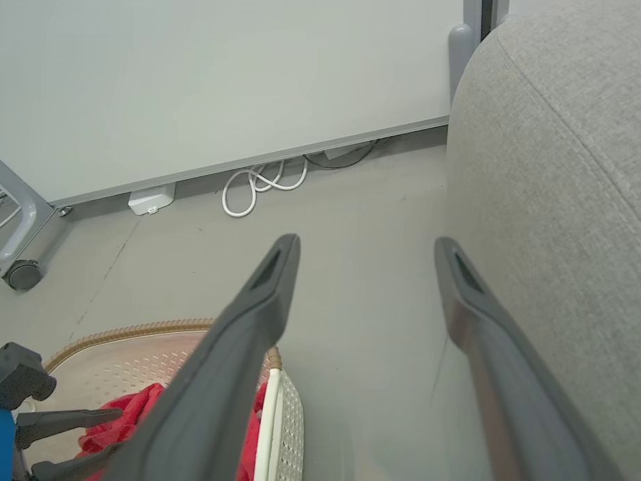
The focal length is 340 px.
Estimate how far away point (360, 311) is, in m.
0.504
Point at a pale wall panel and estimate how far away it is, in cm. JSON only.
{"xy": [206, 72], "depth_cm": 56.8}
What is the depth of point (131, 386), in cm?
41.8
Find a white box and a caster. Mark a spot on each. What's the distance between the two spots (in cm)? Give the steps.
White box: pixel (150, 198), depth ≈ 75.9 cm
Caster: pixel (22, 273), depth ≈ 65.7 cm
Difference in the image plane ≈ 26.4 cm
Depth difference = 75.9 - 65.7 = 10.2 cm
Distance = √(difference in the image plane² + depth difference²) = √(26.4² + 10.2²) = 28.3 cm
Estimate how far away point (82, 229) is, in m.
0.777
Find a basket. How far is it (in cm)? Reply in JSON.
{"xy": [137, 328], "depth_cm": 36.2}
